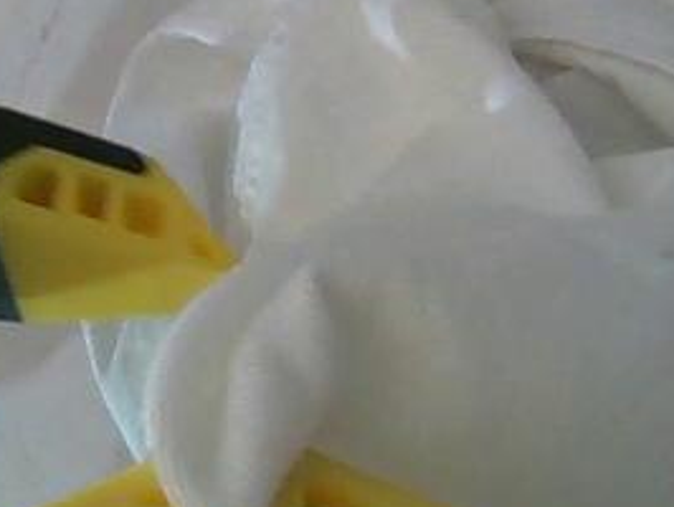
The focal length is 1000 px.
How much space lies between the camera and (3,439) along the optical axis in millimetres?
458

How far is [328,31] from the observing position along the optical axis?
9.33 inches

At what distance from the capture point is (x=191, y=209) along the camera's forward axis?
0.23 m

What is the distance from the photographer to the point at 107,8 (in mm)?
444

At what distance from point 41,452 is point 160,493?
0.38 m

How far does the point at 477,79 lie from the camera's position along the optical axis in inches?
8.26

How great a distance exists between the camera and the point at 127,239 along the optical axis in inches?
8.46

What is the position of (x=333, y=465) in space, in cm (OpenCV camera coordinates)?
(-0.1, 1.8, 8.8)

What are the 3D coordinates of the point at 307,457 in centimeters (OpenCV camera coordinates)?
(-0.3, 1.7, 8.8)

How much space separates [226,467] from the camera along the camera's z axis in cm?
8.1

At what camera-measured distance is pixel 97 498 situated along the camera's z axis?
0.08 meters
